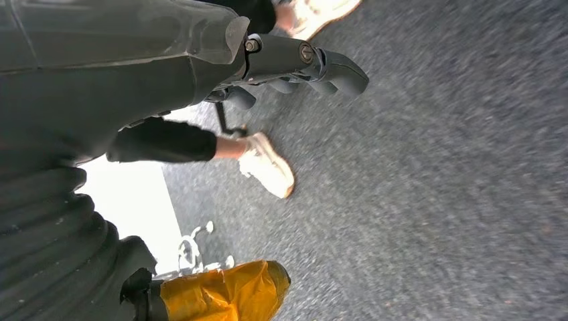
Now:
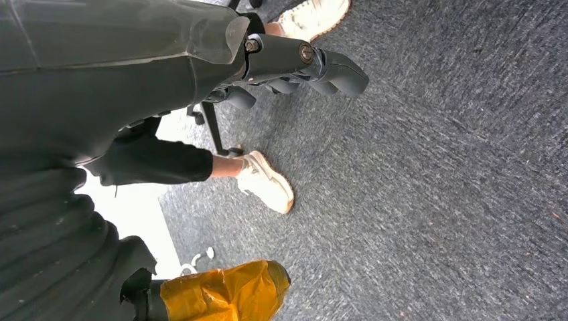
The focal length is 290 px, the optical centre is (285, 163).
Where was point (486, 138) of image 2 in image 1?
[489, 146]
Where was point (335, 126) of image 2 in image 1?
[340, 117]
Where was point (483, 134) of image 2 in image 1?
[486, 143]
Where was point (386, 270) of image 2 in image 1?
[377, 262]
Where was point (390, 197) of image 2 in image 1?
[387, 194]
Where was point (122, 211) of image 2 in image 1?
[126, 179]
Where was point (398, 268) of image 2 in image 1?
[389, 262]
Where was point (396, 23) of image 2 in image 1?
[413, 15]
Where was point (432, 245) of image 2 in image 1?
[424, 244]
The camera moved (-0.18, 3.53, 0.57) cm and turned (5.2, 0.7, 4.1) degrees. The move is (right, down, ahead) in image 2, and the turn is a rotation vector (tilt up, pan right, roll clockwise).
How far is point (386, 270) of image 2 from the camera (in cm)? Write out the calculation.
In image 1: (377, 262)
Lens distortion: small
Corrected for the turn = (377, 262) rotated by (-5.2, -0.7, -4.1) degrees = (384, 285)
Parallax in y = 285 - 270 = 15 px
Pixels from centre = 285 - 163 = 122 px
Depth = (focal length * move down - pixels from centre * move ahead) / parallax = (290 * 3.53 - 122 * 0.57) / 15 = (1023.7 - 69.54) / 15 = 954.16 / 15 = 63.6 cm
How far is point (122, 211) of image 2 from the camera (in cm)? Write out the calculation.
In image 1: (126, 179)
Lens distortion: small
Corrected for the turn = (126, 179) rotated by (-5.2, -0.7, -4.1) degrees = (122, 218)
Parallax in y = 218 - 211 = 7 px, too small to triangulate
Estimated depth: about 161.4 cm
